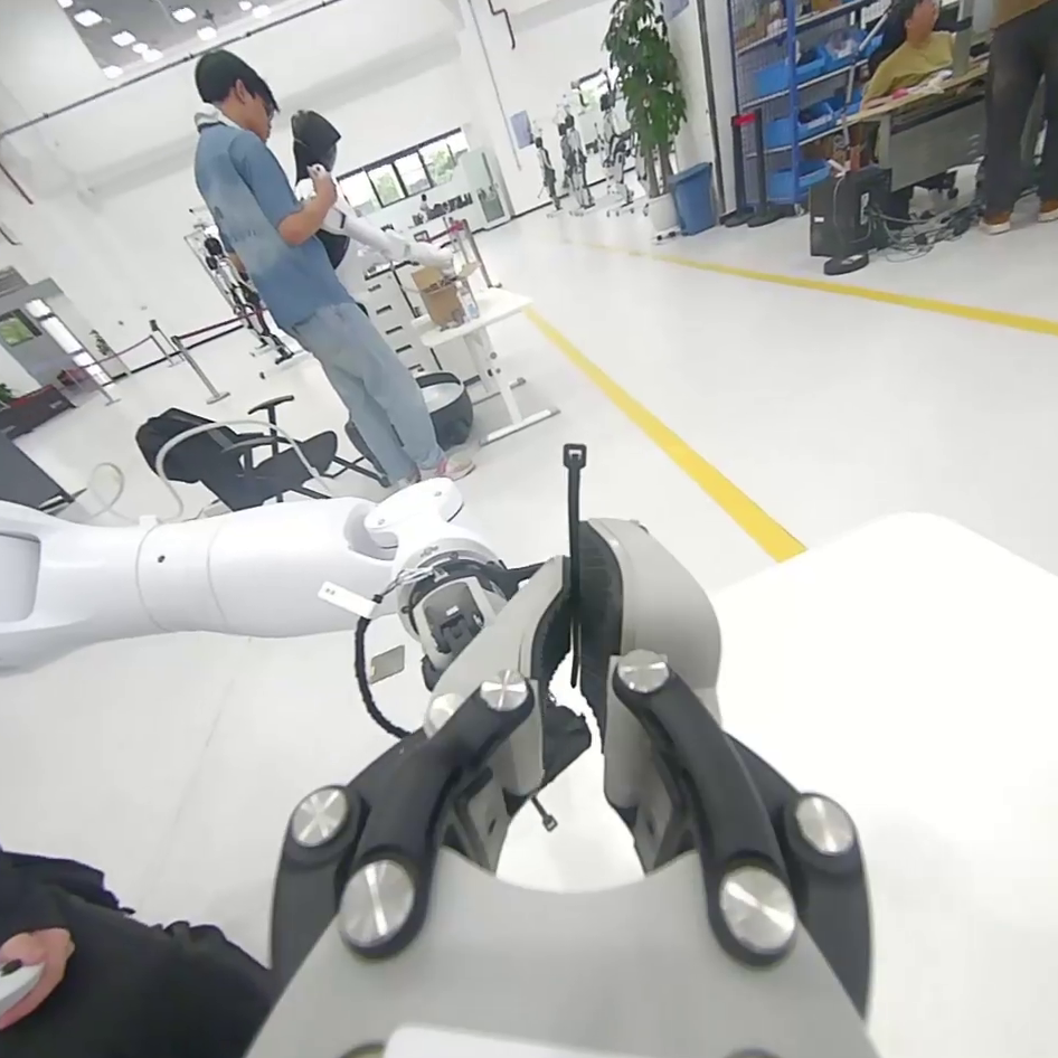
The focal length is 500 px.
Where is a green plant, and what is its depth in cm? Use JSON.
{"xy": [635, 38], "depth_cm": 398.0}
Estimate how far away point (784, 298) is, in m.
2.995
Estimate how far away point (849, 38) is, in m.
3.577
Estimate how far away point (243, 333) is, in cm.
590.4
